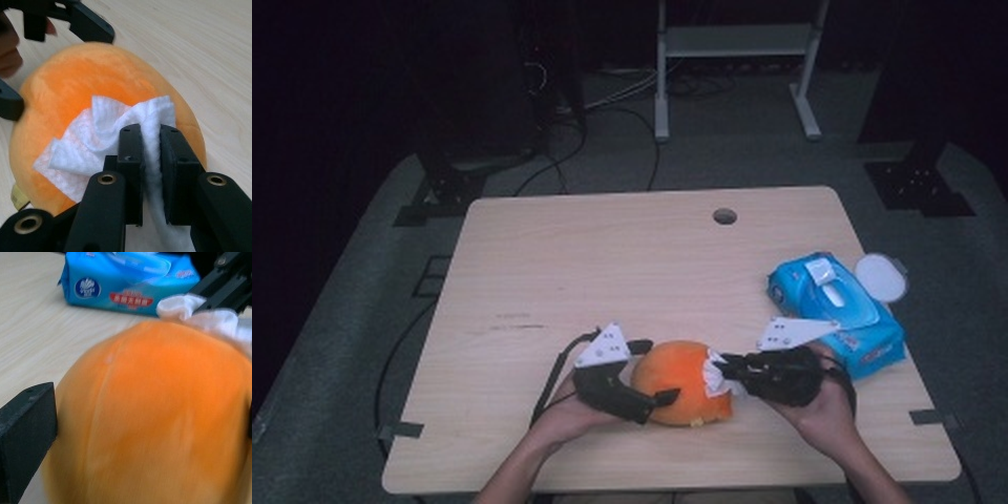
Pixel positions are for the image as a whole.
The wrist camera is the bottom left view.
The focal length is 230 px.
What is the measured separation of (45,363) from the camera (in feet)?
0.785

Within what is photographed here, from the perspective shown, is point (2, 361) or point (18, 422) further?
point (2, 361)

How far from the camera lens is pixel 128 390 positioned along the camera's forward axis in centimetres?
8.6

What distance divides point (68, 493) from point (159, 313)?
0.349 ft

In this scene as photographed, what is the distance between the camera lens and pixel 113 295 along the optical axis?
31.6 centimetres

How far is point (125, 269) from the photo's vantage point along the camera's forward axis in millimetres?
306

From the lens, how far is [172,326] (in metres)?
0.107

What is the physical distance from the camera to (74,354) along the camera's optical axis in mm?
255

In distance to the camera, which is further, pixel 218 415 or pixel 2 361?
pixel 2 361

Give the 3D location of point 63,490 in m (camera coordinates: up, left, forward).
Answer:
(-0.043, 0.024, 0.087)

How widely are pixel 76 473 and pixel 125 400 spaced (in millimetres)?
32

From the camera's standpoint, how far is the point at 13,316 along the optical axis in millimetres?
299

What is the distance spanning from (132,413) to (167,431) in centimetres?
1.4

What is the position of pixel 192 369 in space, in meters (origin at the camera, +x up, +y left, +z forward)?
(0.004, -0.026, 0.089)

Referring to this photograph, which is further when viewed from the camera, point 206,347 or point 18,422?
point 206,347

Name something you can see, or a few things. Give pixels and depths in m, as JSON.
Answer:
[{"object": "ball", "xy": [156, 419], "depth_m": 0.082}]

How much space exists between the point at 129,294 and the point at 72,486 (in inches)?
10.96

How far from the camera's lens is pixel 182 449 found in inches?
3.13
